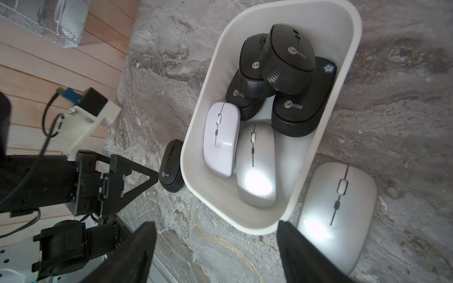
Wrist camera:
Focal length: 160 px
Q1. To grab the white storage box located at 328,22, do I steer left or right? Tell me briefly.
A1. Right, I think.

Q2. how far till the fingertips are even with the silver mouse located at 255,151
Roughly is fine. Tell me briefly.
A2. Looks like 127 millimeters.

Q3. vertical distance from gripper axis to the white storage box located at 328,22 (end-effector frame)? Roughly is fine. Tell me briefly.
A3. 118 millimeters up in the tool frame.

Q4. I want to know how far the white storage box located at 328,22 is from the camera. Roughly is fine. Tell me briefly.
A4. Looks like 170 millimeters.

Q5. How far laterally do the gripper fingers have to travel to be aligned with the plain black mouse located at 170,177? Roughly is fine. Tell me briefly.
A5. It's 90 millimeters to the left.

Q6. depth of the plain black mouse located at 170,177
Roughly is fine. Tell me briefly.
A6. It's 299 millimeters away.

